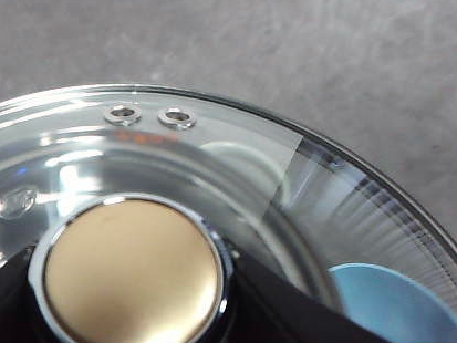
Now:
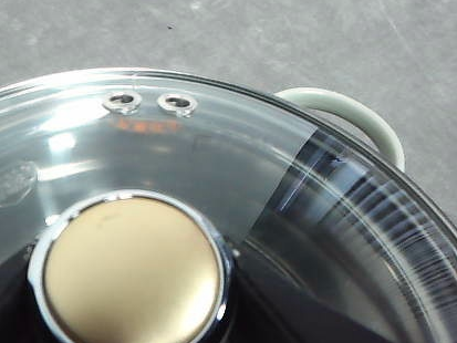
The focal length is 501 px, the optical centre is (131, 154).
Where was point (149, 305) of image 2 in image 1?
moved
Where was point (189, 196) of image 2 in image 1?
hidden
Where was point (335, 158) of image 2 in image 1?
moved
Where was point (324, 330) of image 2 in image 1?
on the gripper
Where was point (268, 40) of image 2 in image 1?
hidden
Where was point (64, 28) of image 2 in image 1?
[48, 88]
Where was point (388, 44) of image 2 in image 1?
[304, 114]
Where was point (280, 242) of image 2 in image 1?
hidden
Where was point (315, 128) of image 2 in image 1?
moved
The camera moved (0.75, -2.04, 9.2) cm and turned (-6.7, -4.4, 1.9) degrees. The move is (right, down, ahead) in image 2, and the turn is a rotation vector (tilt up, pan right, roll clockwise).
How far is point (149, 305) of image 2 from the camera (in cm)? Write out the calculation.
Same point in image 1: it moved, so can't triangulate
Depth: about 9.7 cm
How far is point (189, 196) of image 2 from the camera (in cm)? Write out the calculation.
Same point in image 1: hidden, so can't triangulate
Depth: about 18.8 cm
